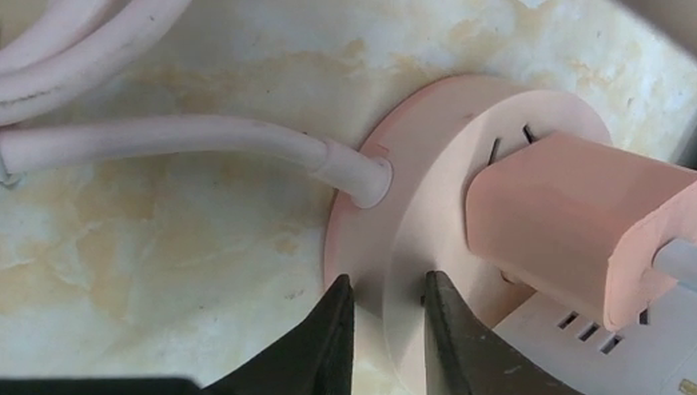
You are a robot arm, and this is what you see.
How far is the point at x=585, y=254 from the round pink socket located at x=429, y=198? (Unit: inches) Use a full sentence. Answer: A string stretched from the point at x=585, y=254 to the round pink socket located at x=429, y=198 would measure 1.5 inches.
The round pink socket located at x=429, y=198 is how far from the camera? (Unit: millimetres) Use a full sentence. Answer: The round pink socket located at x=429, y=198 lies at roughly 138 millimetres from the camera.
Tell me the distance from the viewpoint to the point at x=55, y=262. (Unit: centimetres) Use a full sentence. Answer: The point at x=55, y=262 has a depth from the camera of 12.2 centimetres.
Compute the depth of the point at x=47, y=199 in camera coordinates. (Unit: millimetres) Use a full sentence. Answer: The camera is separated from the point at x=47, y=199 by 118 millimetres.
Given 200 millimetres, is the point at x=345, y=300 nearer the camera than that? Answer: yes
